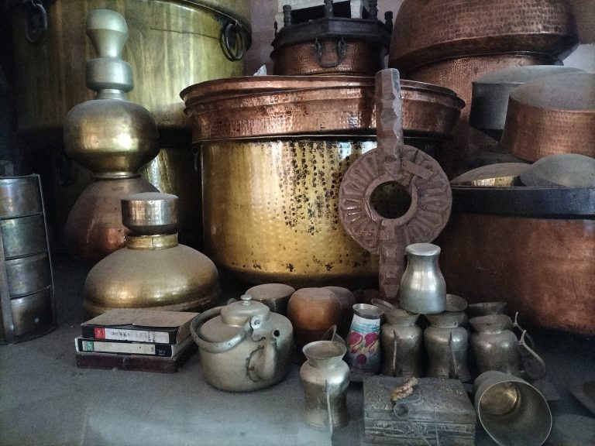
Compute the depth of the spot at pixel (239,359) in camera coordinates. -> The depth is 1.21 m.
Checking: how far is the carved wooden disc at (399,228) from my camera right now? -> It's 1.38 m away.
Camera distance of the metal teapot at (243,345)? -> It's roughly 1.22 m from the lens.
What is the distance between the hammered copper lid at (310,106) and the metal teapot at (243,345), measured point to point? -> Around 0.61 m.
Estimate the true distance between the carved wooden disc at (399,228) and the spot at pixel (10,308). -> Best guess: 0.93 m.
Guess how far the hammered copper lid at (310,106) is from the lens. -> The hammered copper lid at (310,106) sits about 1.49 m away.
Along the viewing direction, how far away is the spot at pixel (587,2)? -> 1.98 m, roughly.
